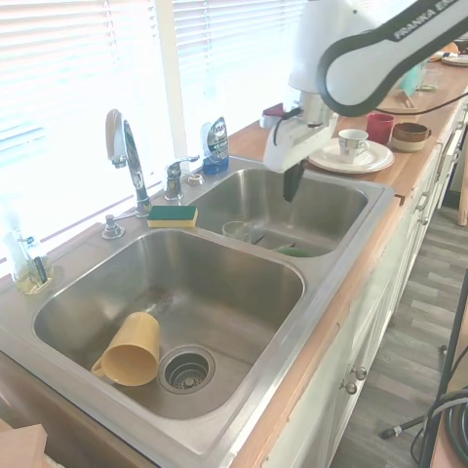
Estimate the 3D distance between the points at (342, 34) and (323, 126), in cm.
17.9
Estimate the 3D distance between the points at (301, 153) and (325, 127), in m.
0.089
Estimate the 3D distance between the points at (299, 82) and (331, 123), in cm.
15.0
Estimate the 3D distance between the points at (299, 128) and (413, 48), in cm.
21.5
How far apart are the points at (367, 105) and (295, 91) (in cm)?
15.2
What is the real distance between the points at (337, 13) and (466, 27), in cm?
18.3
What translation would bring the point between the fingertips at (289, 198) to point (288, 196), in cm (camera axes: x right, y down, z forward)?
-0.3, -0.3, -1.3
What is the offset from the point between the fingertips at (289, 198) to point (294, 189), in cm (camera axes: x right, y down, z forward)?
0.9, -1.5, -2.4
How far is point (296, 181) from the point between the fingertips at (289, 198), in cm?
4.5
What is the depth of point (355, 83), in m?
0.486
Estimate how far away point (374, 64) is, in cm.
47.2
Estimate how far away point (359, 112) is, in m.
0.517
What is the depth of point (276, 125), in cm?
60.0
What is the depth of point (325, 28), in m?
0.555
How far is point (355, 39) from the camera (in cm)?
47.8
